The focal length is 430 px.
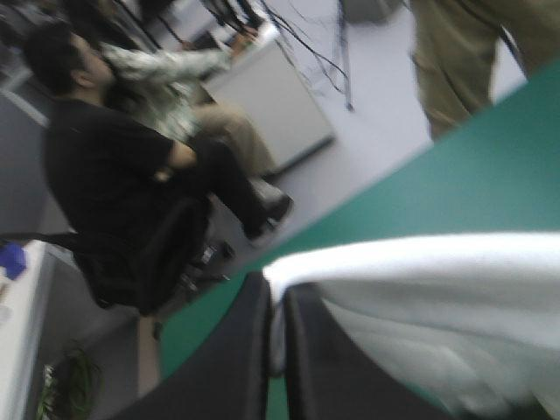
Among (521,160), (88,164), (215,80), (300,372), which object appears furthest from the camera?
(215,80)

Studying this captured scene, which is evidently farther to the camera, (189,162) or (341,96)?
(341,96)

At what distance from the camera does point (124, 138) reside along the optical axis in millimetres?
1474

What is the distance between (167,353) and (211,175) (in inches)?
42.49

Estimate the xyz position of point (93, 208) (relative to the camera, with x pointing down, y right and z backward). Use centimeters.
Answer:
(7.3, -65.6, -155.4)

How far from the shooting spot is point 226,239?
223.4 centimetres

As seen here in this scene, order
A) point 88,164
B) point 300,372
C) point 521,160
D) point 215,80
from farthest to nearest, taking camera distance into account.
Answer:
1. point 215,80
2. point 88,164
3. point 521,160
4. point 300,372

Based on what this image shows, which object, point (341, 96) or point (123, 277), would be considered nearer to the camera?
point (123, 277)

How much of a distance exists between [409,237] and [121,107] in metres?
1.657

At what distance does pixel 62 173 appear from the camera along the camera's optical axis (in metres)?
1.505

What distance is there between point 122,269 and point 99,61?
78.1 centimetres

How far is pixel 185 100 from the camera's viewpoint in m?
2.149

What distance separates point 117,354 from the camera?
2230mm

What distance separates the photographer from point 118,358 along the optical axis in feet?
7.256

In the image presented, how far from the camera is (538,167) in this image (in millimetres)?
586

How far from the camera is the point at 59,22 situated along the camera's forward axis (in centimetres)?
150.3

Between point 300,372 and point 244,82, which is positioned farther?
point 244,82

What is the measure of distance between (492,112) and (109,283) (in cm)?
149.9

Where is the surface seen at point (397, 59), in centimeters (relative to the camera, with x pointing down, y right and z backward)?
(-75.3, 70.2, -252.8)

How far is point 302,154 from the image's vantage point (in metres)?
2.395

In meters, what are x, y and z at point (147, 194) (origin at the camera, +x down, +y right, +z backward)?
(0.024, -0.483, -1.617)

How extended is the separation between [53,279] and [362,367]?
228.6 cm

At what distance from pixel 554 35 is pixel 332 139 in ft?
4.627
